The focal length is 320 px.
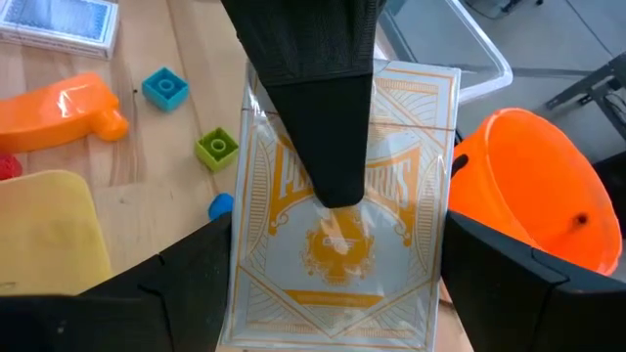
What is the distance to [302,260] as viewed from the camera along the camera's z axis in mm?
91

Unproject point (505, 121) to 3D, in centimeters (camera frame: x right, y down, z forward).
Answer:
(20.1, -5.5, 32.8)

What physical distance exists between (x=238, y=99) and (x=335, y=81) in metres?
0.317

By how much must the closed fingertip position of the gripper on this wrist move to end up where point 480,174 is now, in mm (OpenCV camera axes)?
(137, -19, 168)

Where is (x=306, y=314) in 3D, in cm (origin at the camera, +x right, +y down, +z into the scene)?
(-0.1, 4.0, 9.2)

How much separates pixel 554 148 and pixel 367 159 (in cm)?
36.9

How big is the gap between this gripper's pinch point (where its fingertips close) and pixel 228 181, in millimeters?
235

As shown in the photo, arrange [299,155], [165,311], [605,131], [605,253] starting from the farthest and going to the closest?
[605,131] → [605,253] → [299,155] → [165,311]

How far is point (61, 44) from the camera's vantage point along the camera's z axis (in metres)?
0.310

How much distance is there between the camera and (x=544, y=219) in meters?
0.371

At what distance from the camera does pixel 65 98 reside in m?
0.266

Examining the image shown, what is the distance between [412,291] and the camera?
9.5 centimetres

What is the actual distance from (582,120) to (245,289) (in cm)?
308.1

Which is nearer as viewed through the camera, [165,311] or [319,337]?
[165,311]

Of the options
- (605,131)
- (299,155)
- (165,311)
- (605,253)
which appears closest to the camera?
(165,311)

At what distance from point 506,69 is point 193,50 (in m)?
0.358

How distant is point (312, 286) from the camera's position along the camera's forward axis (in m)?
0.091

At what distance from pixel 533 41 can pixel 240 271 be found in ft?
11.206

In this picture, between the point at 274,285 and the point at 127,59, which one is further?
the point at 127,59

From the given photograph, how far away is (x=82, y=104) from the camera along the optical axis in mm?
270

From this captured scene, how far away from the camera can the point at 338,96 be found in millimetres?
81

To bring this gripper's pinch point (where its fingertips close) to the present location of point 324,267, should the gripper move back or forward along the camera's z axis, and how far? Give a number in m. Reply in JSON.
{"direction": "back", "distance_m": 0.018}

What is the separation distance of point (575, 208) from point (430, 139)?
0.368 meters

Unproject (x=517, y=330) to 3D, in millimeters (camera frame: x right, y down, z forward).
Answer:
(48, 36, 73)

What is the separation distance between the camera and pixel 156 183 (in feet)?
0.972

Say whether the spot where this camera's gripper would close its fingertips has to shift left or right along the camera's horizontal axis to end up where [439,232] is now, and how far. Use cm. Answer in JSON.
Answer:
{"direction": "right", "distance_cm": 2.7}
